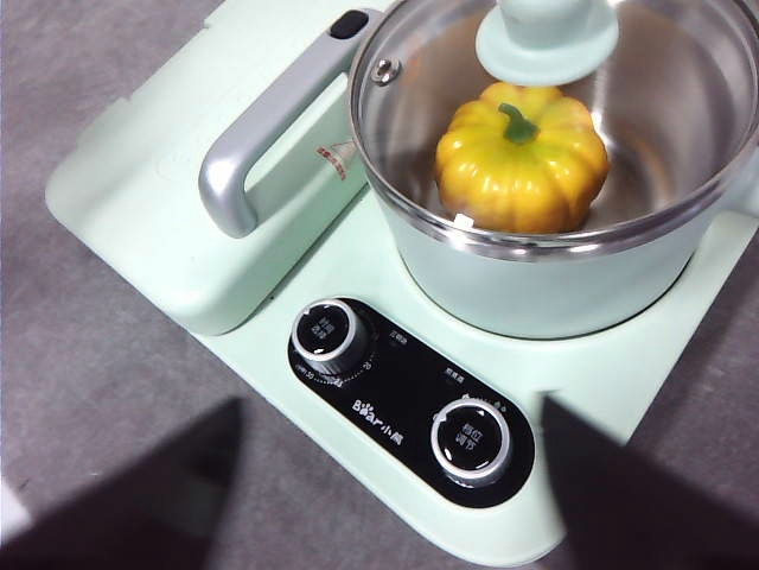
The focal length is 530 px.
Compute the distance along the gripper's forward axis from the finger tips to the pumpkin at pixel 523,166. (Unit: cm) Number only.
13.8
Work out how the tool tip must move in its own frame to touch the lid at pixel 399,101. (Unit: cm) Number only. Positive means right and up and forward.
0.4, 6.1, 15.9
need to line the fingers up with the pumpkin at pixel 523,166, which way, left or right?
right
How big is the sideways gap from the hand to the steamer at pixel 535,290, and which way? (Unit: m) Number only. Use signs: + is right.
0.056
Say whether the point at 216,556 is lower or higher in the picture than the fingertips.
lower
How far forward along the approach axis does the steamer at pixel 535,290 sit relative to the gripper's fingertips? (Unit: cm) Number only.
8.9
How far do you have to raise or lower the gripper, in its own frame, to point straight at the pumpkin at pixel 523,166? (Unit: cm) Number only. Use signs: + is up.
3.4
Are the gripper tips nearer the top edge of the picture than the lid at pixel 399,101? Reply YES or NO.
NO
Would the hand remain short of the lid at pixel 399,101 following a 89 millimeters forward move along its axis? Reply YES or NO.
YES
